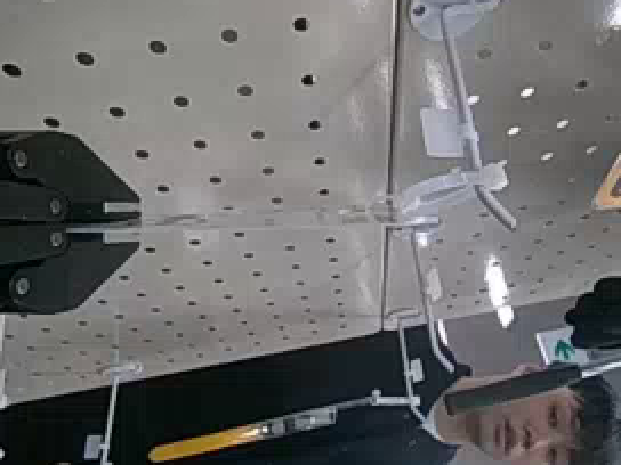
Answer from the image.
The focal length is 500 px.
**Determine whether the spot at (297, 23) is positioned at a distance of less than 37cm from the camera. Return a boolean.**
True

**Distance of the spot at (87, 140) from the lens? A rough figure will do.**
24cm, roughly.

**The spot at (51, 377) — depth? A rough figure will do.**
Depth: 49cm.

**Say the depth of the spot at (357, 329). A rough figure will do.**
Close to 51cm.

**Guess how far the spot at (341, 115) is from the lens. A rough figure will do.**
The spot at (341, 115) sits about 24cm away.

